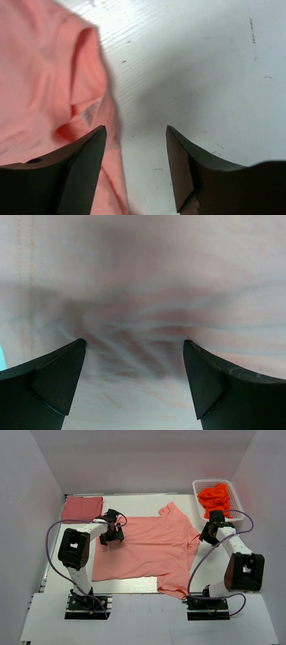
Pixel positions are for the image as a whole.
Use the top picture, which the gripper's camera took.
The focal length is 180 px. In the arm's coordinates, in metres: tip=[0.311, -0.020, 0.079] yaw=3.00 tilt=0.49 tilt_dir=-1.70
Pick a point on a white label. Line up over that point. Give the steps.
White label: at (91, 112)
Going straight down, the gripper lands at: (138, 100)
Error right in the picture ≈ -0.060 m
Error up in the picture ≈ -0.016 m
Picture right, in the arm's axes = (cos(yaw), sin(yaw)) = (cos(3.00), sin(3.00)) = (-0.990, 0.141)
Picture up, in the arm's axes = (-sin(yaw), cos(yaw)) = (-0.141, -0.990)
Move = error right × picture right + error up × picture up = -0.060 × (-0.990, 0.141) + (-0.016) × (-0.141, -0.990) = (0.062, 0.007) m
Goal = tip + move = (0.311, -0.020) + (0.062, 0.007) = (0.373, -0.013) m
Length of the move = √(0.062² + 0.007²) = 0.062 m
Lined up before the move (within 0.02 m)? 0.062 ≥ 0.02, so no
